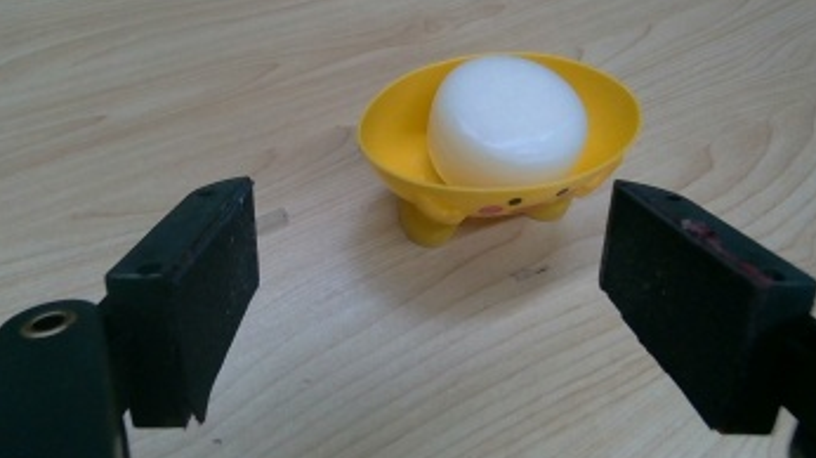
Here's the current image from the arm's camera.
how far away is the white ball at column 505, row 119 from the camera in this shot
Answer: 20.4 centimetres
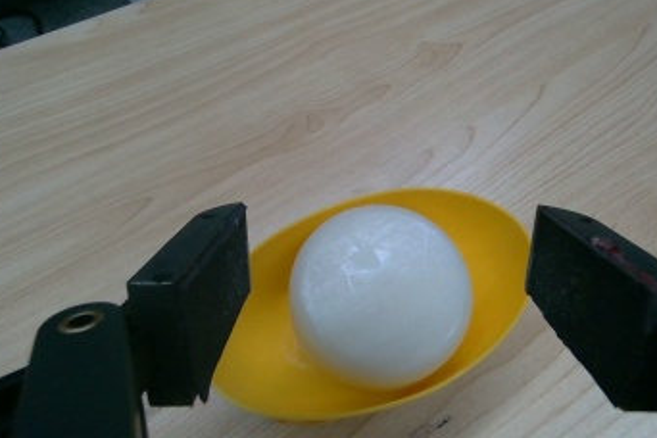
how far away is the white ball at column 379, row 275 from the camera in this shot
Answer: 14.1 centimetres
